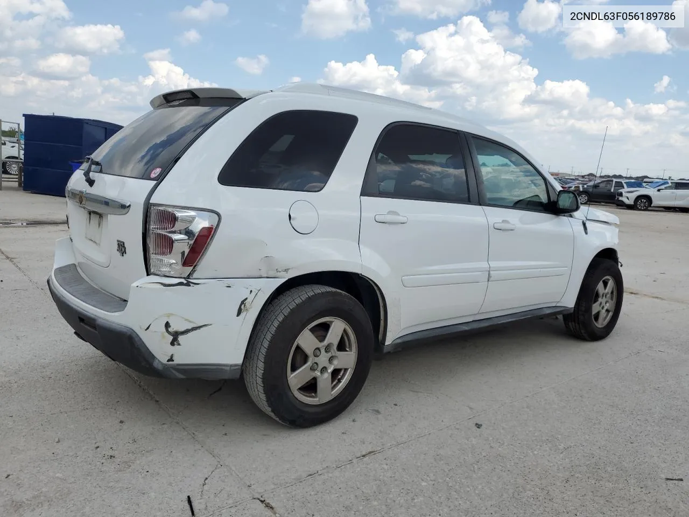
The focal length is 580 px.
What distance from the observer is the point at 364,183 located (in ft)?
10.5

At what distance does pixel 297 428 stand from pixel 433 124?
6.66 ft

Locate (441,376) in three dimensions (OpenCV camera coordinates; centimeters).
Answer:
(67, 81, 401)

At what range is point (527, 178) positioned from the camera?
4359 mm

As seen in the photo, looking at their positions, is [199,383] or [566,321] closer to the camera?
[199,383]

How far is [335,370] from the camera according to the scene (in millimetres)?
3195

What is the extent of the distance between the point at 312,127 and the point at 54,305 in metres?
3.29

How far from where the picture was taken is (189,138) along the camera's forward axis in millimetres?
2863

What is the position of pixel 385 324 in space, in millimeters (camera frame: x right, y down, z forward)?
(234, 379, 3340)

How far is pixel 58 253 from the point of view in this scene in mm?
3559

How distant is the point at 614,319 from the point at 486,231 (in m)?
2.14

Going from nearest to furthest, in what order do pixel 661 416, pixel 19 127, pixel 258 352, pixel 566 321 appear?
pixel 258 352 < pixel 661 416 < pixel 566 321 < pixel 19 127

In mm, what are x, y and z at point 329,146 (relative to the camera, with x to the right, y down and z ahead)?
(-83, -604, 3125)

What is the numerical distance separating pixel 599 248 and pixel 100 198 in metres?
3.88

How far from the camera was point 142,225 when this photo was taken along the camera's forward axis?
270cm

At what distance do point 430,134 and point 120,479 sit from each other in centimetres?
258

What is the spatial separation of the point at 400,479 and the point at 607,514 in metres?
0.88

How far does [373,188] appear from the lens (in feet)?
10.6

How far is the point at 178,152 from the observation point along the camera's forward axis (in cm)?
282

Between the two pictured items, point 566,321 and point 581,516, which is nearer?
point 581,516

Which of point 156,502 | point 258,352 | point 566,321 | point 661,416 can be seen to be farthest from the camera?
point 566,321

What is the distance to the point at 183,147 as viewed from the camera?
283 cm

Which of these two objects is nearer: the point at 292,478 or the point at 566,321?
the point at 292,478
